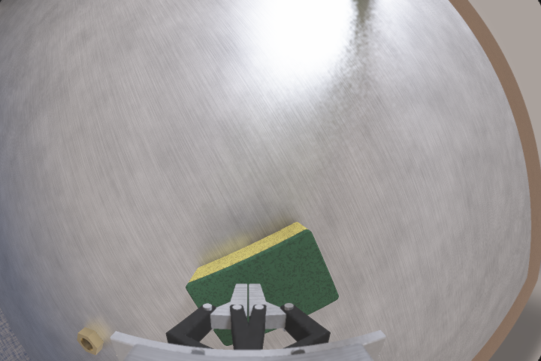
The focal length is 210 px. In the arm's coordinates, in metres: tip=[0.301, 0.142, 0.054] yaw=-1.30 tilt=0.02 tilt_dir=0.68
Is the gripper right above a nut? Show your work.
Nut: at (92, 338)
Spot straight below the gripper: (248, 282)
Error right in the image ≈ -0.192 m
Error up in the image ≈ -0.121 m
Image right, in the arm's axes = (cos(yaw), sin(yaw)) = (cos(-1.30), sin(-1.30)) = (0.267, -0.964)
Image up, in the arm's axes = (-sin(yaw), cos(yaw)) = (0.964, 0.267)
Move = error right × image right + error up × image up = -0.192 × (0.267, -0.964) + (-0.121) × (0.964, 0.267) = (-0.168, 0.153) m
Target = tip + move = (0.301, 0.142) + (-0.168, 0.153) = (0.133, 0.295) m
Length of the move = √((-0.168)² + 0.153²) = 0.227 m
Lined up (within 0.02 m)? 0.227 ≥ 0.02, so no
